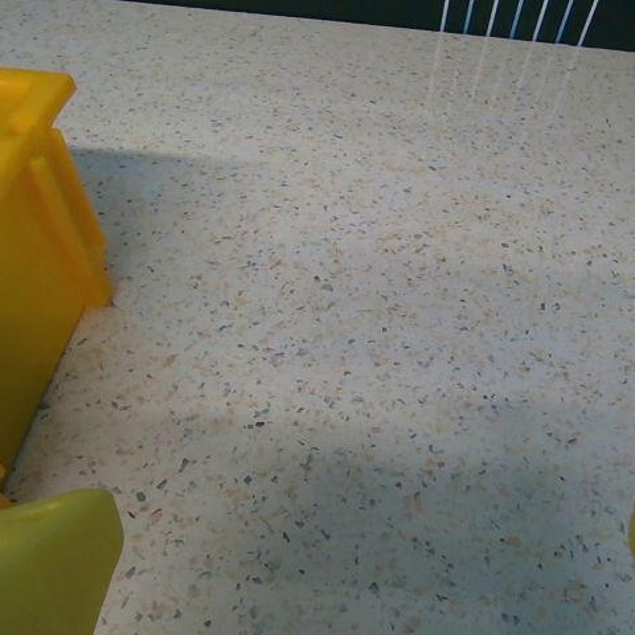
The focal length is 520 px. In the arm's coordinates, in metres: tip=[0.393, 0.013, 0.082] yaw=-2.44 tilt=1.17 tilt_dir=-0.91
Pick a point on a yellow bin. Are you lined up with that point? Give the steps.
Yellow bin: at (0, 265)
Where the gripper would land, going straight down: (348, 607)
Gap right in the image ~ -0.104 m
Gap up in the image ~ 0.072 m
Image right, in the arm's axes = (cos(yaw), sin(yaw)) = (cos(-2.44), sin(-2.44)) = (-0.764, -0.645)
Image up, in the arm's axes = (-sin(yaw), cos(yaw)) = (0.645, -0.764)
Move = gap right * image right + gap up * image up = -0.104 * (-0.764, -0.645) + 0.072 * (0.645, -0.764) = (0.126, 0.012) m
New position = tip + move = (0.393, 0.013) + (0.126, 0.012) = (0.519, 0.025) m
Distance to move = sqrt(0.126**2 + 0.012**2) = 0.127 m
Lined up (within 0.02 m)? 0.127 >= 0.02, so no
